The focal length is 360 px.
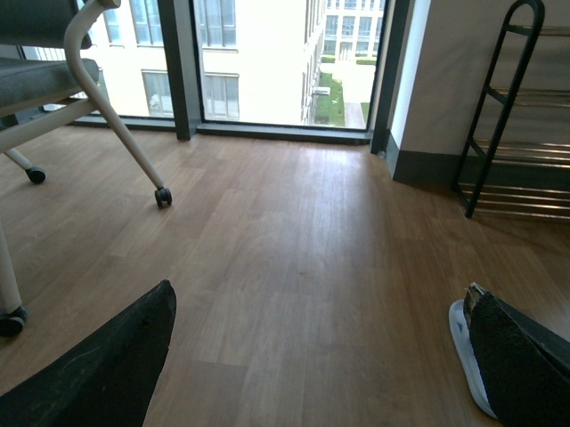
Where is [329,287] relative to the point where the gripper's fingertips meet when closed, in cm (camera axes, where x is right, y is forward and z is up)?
(8.8, 67.7, -13.2)

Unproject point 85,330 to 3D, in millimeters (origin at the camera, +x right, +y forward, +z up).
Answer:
(-385, 678, -217)

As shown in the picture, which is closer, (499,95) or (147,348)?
(147,348)

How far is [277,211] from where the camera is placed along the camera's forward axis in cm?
105.3

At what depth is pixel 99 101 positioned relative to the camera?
809 millimetres

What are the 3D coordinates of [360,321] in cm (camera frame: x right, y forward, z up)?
(14.9, 70.0, -20.5)

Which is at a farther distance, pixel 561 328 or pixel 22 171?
pixel 22 171

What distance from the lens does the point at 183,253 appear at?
88.0cm

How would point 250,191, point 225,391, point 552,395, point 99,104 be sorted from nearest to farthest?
1. point 552,395
2. point 225,391
3. point 99,104
4. point 250,191

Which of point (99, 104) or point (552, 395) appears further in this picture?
point (99, 104)

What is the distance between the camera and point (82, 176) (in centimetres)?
125.5

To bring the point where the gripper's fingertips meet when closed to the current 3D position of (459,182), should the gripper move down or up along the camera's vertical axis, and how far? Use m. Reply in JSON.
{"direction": "up", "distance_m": 0.140}

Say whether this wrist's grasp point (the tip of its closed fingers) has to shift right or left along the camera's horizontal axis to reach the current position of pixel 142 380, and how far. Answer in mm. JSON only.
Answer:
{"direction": "left", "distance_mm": 42}

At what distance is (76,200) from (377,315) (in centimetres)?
96.5

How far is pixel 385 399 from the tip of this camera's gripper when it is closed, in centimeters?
56.2

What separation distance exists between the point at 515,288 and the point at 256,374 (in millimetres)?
596

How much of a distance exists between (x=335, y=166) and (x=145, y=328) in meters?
1.284

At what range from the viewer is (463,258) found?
86.7 centimetres

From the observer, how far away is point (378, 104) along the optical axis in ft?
4.604

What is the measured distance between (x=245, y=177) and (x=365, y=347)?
30.17 inches

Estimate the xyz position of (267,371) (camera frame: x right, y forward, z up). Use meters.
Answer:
(-0.030, 0.610, -0.265)

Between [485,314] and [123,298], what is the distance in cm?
78.2

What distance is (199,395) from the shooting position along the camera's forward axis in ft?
1.886

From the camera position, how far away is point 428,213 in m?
1.043

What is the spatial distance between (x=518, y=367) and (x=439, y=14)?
3.720 ft

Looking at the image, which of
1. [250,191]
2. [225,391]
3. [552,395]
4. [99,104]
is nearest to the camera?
[552,395]

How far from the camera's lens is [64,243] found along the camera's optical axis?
36.06 inches
